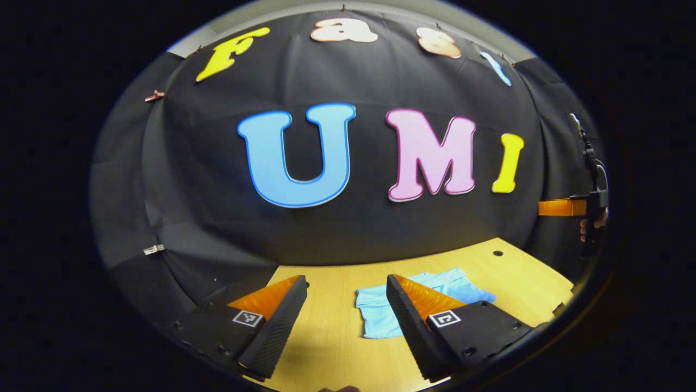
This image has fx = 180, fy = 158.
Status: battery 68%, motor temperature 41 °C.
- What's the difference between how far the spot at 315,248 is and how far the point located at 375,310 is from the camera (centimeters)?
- 16.5 cm
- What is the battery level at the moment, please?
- The battery level is 68%.
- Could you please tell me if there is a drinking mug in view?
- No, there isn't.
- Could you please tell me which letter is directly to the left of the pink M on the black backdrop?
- The blue letter U is directly to the left of the pink M.
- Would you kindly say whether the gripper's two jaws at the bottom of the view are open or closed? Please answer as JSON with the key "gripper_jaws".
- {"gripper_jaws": "open"}
